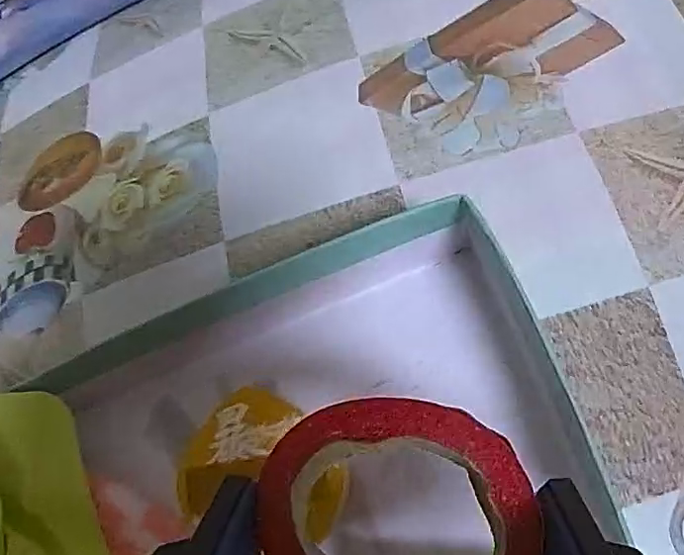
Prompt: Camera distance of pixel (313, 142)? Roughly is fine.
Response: 225 mm

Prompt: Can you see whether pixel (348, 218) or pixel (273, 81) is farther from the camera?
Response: pixel (273, 81)

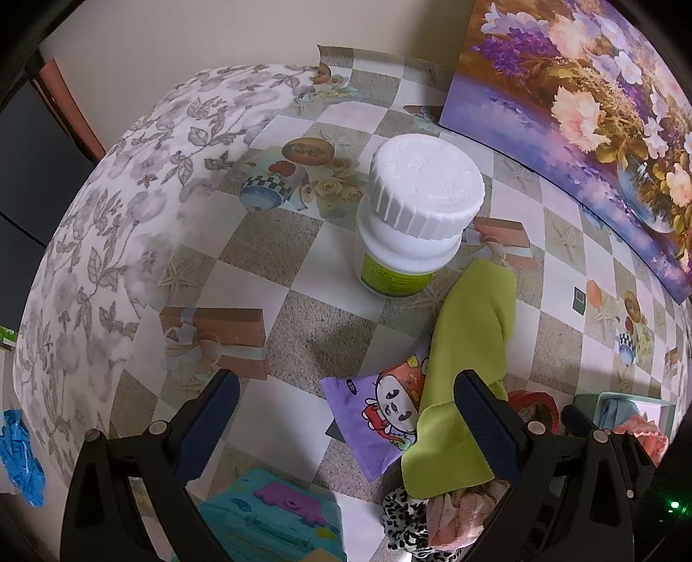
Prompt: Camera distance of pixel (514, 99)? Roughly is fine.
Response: 178 mm

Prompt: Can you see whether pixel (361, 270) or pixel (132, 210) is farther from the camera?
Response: pixel (132, 210)

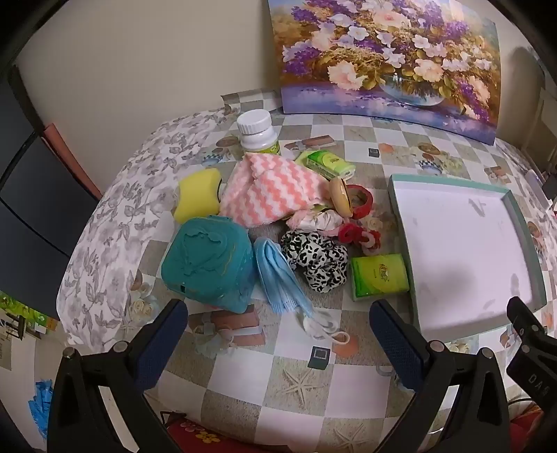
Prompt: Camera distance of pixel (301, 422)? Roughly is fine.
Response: 163 mm

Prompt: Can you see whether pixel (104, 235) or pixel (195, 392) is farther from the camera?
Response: pixel (104, 235)

